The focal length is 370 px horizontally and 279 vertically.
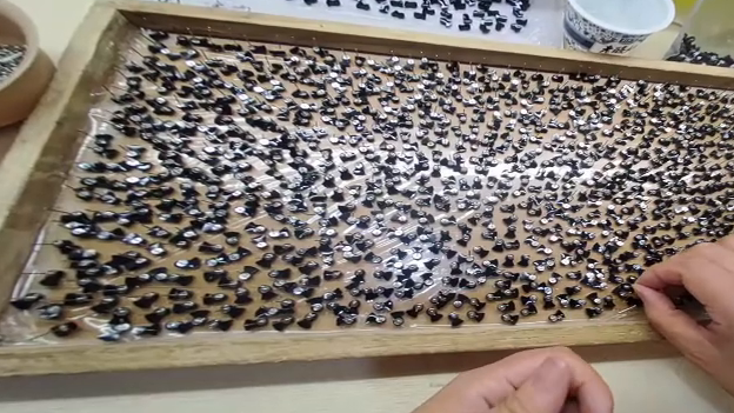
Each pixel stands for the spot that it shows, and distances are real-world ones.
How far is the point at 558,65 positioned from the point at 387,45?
0.124 meters

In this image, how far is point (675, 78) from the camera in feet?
0.757

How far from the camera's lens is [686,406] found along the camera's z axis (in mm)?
169

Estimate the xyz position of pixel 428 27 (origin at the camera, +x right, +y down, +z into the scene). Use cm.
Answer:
(4.8, -18.2, 29.2)

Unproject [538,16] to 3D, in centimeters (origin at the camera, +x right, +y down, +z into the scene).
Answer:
(13.8, -21.4, 28.5)

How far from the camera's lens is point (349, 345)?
204 millimetres

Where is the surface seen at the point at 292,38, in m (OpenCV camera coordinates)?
(-0.042, -0.148, 0.290)

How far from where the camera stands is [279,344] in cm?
21.1

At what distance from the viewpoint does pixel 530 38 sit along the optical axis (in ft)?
0.908

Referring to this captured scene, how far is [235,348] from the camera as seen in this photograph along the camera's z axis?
8.45 inches

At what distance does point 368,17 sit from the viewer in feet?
1.003

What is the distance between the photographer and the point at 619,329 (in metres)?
0.175

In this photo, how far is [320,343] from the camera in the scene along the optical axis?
207 mm
